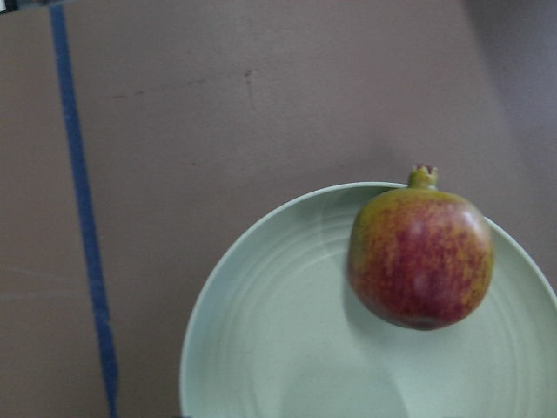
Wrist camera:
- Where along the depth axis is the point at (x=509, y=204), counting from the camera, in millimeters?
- From the viewpoint of this photo, the point at (x=509, y=204) is 275 millimeters away.
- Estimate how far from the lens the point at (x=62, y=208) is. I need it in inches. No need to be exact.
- The distance from the camera to the point at (x=62, y=208) is 11 inches.
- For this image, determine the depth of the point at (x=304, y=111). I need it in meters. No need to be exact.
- The depth of the point at (x=304, y=111) is 0.28 meters.
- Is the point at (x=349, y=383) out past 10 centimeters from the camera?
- Yes
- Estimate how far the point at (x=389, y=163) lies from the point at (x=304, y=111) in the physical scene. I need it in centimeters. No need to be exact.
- The direct distance between the point at (x=304, y=111) and the point at (x=389, y=163) works out to 7 centimeters.
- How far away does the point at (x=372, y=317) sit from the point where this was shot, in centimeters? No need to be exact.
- The distance from the camera to the point at (x=372, y=317) is 26 centimeters.
